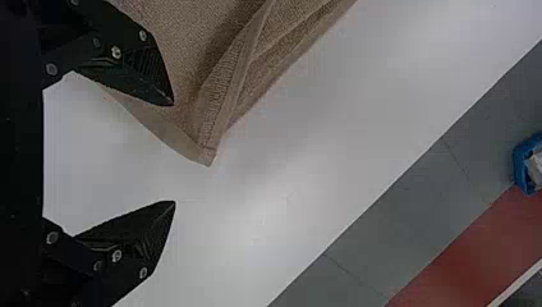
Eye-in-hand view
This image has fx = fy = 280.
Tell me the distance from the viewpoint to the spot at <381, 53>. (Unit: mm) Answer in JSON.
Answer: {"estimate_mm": 261}
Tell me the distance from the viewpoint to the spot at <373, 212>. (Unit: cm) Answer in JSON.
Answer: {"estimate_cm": 141.3}
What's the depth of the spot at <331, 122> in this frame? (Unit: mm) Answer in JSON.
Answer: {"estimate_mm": 274}
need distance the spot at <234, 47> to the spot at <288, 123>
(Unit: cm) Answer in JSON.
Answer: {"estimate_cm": 9.1}
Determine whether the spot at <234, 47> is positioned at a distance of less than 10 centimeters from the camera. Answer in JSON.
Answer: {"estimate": false}
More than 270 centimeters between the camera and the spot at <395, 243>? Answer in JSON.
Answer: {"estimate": false}
